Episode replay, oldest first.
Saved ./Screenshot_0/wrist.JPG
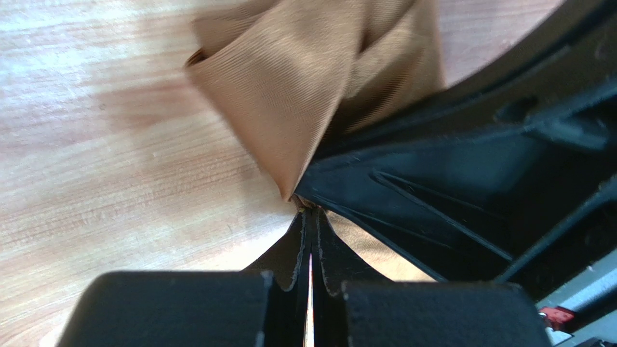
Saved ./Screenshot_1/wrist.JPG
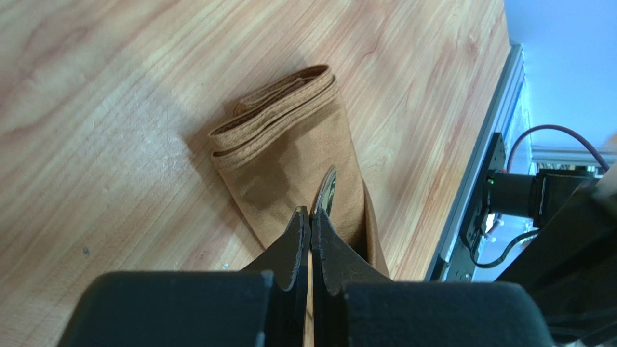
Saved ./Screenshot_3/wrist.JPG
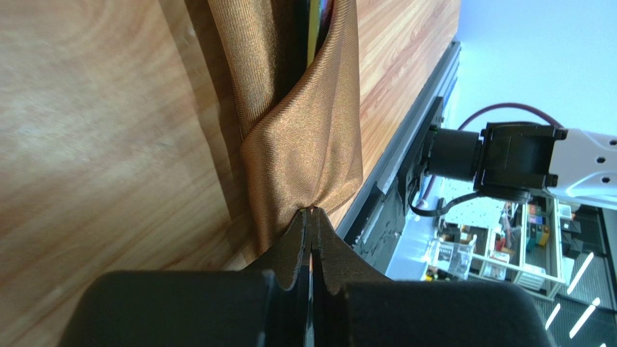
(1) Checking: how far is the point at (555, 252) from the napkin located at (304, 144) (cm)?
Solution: 483.6 cm
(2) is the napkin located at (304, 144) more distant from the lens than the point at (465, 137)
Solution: No
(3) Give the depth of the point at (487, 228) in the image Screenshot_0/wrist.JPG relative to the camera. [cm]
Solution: 9.6 cm
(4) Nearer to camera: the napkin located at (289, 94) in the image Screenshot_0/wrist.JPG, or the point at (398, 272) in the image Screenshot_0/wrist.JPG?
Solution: The napkin located at (289, 94) in the image Screenshot_0/wrist.JPG
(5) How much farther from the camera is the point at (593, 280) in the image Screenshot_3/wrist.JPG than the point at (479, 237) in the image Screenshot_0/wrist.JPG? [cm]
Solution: 352.0 cm
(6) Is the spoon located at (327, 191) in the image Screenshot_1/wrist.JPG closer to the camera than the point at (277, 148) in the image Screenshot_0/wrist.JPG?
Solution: No
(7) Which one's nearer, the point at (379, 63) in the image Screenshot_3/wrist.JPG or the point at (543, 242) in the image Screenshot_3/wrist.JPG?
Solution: The point at (379, 63) in the image Screenshot_3/wrist.JPG
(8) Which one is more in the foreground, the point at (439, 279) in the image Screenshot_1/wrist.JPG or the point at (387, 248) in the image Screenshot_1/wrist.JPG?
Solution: The point at (387, 248) in the image Screenshot_1/wrist.JPG
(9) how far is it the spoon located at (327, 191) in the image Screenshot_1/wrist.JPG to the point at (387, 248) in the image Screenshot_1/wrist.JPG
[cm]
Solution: 12.6 cm
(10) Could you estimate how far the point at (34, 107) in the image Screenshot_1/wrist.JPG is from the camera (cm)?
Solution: 10.5 cm
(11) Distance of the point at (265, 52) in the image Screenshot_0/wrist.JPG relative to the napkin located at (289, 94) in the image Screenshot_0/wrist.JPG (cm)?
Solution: 1.5 cm
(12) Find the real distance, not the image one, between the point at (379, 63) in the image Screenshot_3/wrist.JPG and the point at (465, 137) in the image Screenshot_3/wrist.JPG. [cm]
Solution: 21.5 cm
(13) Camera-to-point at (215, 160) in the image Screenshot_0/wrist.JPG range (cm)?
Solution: 12.2 cm
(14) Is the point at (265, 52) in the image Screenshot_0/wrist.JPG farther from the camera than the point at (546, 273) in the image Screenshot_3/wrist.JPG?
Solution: No
